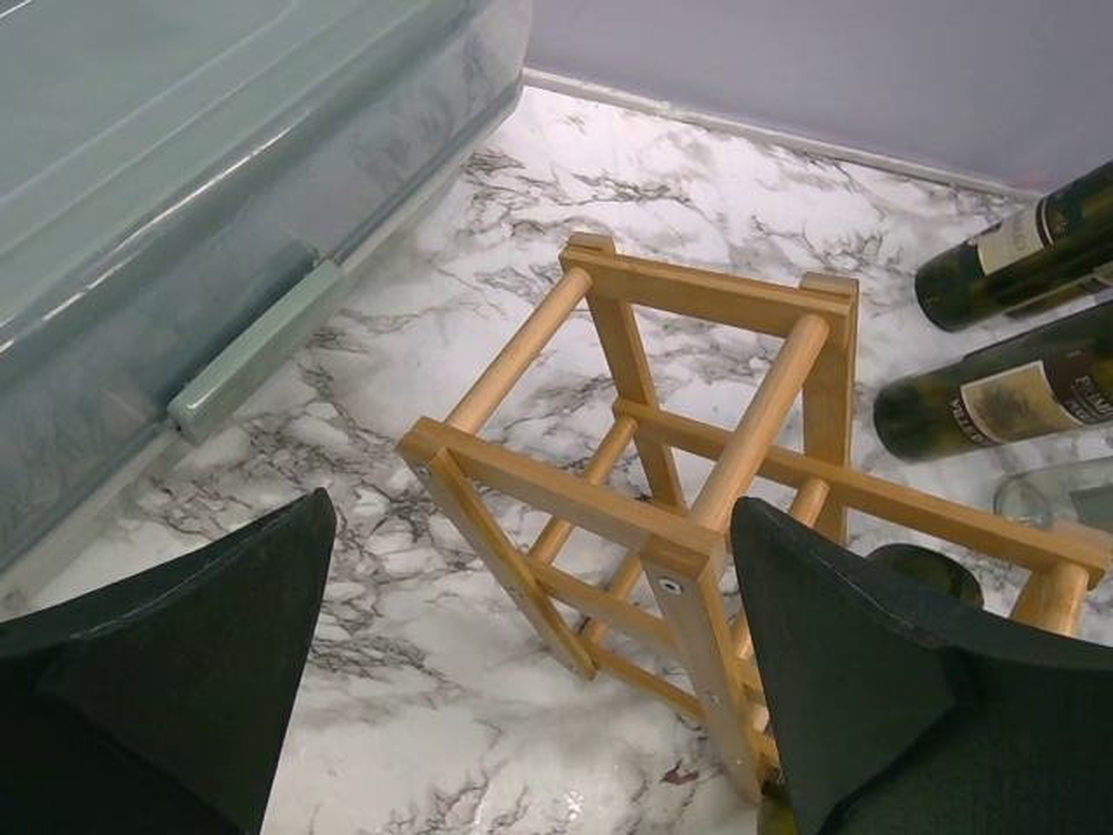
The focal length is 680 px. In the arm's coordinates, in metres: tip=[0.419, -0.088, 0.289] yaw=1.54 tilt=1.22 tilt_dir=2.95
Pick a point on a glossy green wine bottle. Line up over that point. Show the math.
Glossy green wine bottle: pixel (1037, 383)
Going straight down, the gripper lands at: (364, 592)
Error right in the picture ≈ 0.397 m
Error up in the picture ≈ 0.132 m
Picture right, in the arm's axes = (cos(yaw), sin(yaw)) = (cos(1.54), sin(1.54)) = (0.031, 1.000)
Picture up, in the arm's axes = (-sin(yaw), cos(yaw)) = (-1.000, 0.031)
Move = error right * picture right + error up * picture up = 0.397 * (0.031, 1.000) + 0.132 * (-1.000, 0.031) = (-0.120, 0.401) m
Goal = tip + move = (0.419, -0.088) + (-0.120, 0.401) = (0.299, 0.313) m
Distance to move = sqrt((-0.120)^2 + 0.401^2) = 0.419 m
Lined up before the move (within 0.02 m)? 0.419 >= 0.02, so no
